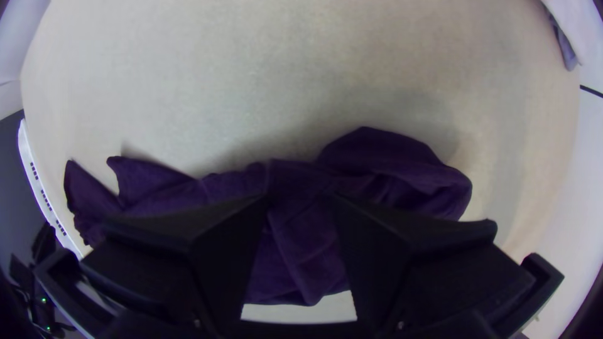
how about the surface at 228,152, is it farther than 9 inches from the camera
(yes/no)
No.
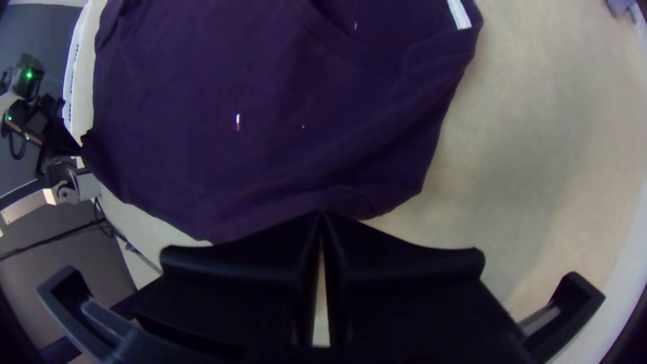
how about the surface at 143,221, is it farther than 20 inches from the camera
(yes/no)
No.
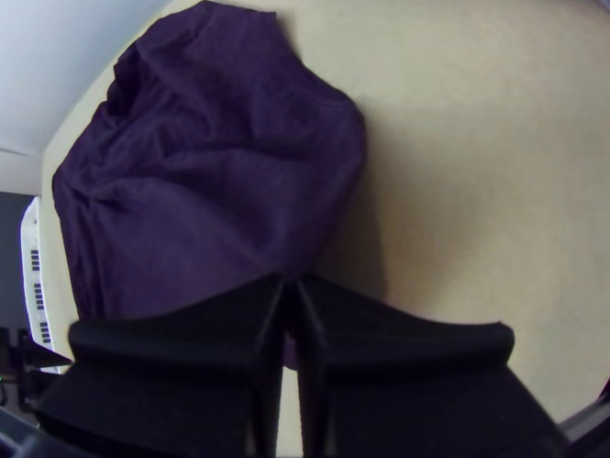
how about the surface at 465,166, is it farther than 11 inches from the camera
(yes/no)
No.
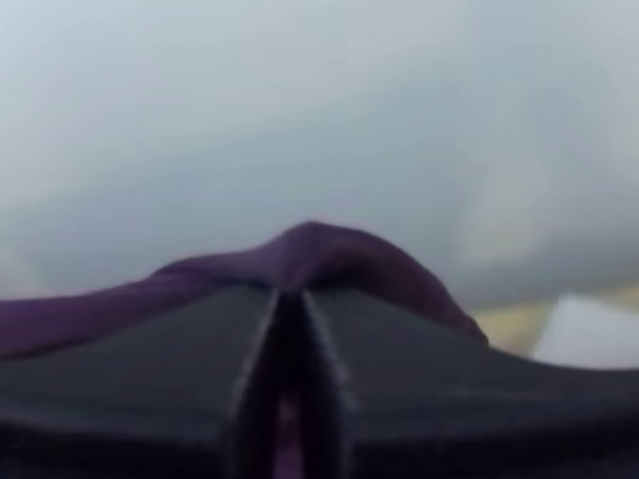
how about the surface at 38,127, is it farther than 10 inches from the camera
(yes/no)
Yes.
